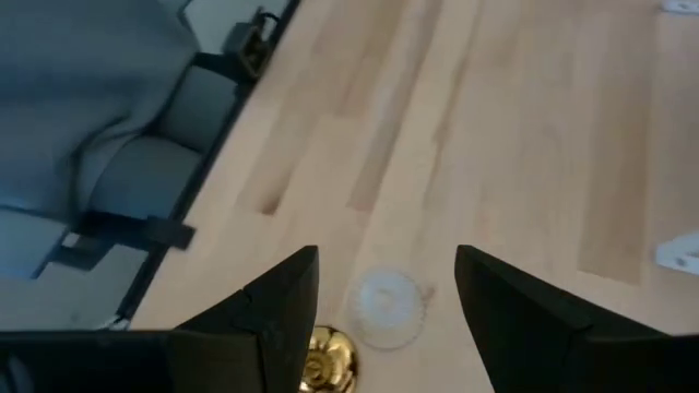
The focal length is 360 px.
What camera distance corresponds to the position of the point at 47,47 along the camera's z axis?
554 millimetres

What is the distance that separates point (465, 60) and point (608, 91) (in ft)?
0.492

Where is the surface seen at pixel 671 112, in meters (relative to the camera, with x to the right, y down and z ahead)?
(0.318, -0.085, 0.347)

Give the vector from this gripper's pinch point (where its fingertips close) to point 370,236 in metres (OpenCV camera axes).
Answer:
(0.008, 0.017, 0.228)

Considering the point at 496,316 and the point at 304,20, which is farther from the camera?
the point at 304,20

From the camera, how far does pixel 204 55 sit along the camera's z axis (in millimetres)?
742

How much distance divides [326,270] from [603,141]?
299 millimetres

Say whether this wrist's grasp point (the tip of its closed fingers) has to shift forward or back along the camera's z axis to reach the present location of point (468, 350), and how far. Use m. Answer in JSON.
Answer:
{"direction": "forward", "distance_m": 0.181}

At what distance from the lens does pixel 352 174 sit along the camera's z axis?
364 millimetres

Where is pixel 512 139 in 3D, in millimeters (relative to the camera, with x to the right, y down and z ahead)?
(164, -61, 357)

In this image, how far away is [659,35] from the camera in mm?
383

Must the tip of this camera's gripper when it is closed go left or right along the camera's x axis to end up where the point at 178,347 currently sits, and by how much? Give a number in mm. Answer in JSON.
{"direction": "left", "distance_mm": 29}

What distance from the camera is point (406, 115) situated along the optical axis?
383 mm

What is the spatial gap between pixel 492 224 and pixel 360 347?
6.40 inches

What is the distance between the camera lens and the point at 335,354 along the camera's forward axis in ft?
0.978

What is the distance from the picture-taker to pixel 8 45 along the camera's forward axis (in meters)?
0.519

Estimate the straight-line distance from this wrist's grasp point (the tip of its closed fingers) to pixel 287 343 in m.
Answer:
0.044

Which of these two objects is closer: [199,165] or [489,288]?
[489,288]

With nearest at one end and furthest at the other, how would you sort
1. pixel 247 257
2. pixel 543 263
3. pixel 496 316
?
pixel 496 316 < pixel 543 263 < pixel 247 257

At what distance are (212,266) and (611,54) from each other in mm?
477

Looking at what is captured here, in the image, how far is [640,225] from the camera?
0.310 m

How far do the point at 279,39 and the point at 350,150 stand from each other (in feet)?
0.626

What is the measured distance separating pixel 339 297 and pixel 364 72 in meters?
0.256

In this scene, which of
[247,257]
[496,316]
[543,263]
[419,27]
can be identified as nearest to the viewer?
[496,316]

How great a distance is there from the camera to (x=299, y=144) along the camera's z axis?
386 mm

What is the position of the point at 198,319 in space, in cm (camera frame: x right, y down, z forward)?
(-2.7, 2.1, 6.3)
